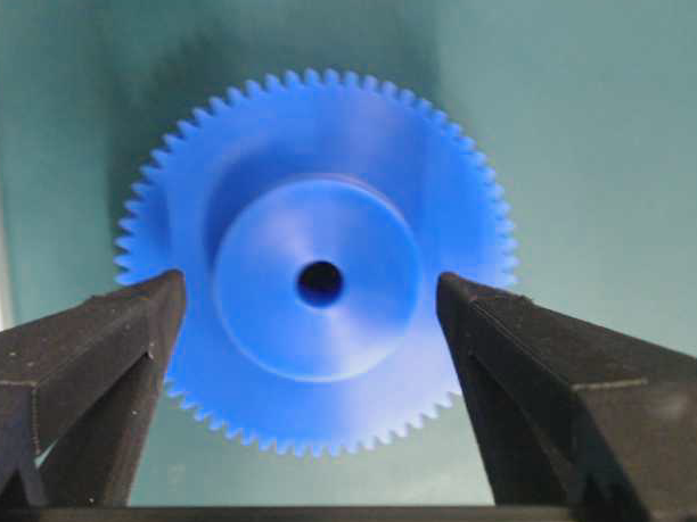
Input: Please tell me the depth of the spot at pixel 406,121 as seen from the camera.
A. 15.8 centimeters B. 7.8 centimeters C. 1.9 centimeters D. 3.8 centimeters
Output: A. 15.8 centimeters
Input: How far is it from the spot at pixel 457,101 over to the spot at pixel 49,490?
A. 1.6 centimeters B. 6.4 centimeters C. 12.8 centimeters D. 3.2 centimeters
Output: C. 12.8 centimeters
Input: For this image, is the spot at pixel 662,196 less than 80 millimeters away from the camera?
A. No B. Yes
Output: A. No
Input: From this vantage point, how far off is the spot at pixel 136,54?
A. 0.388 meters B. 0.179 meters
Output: B. 0.179 meters
